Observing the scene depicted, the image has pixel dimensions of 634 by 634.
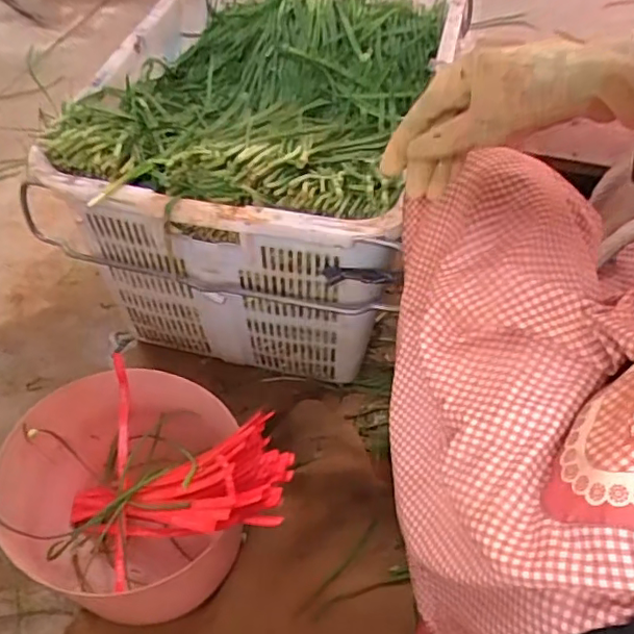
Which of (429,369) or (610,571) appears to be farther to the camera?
(429,369)

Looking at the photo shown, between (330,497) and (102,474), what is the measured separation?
0.327 meters

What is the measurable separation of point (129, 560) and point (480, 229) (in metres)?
0.608

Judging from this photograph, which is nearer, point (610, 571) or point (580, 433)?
point (610, 571)

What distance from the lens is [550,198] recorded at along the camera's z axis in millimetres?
511

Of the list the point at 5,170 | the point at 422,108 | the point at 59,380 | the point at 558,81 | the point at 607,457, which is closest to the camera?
the point at 607,457

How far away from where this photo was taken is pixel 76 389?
2.490 feet

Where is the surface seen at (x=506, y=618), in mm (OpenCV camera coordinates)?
(117, 187, 373)

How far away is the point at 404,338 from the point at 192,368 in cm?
52.7

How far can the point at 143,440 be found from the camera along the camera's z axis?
84.3cm

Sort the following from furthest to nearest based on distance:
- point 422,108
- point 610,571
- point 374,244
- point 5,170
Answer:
point 5,170 → point 374,244 → point 422,108 → point 610,571

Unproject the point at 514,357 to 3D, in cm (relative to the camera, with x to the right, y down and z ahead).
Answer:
(13.7, 2.9, 42.9)

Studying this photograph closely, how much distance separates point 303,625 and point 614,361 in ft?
1.659

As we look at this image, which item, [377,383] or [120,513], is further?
[377,383]

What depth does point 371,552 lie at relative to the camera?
78.8 cm

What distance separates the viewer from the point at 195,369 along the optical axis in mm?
1013

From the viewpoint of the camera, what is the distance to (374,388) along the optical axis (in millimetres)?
975

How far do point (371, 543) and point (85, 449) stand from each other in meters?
0.410

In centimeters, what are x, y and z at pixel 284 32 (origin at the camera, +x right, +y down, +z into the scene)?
(-5.8, -49.5, 108.5)

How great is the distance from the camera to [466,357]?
0.453 meters

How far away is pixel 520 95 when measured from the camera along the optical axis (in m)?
0.423

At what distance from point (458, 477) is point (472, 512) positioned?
0.029 m

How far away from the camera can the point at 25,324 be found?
1071 millimetres
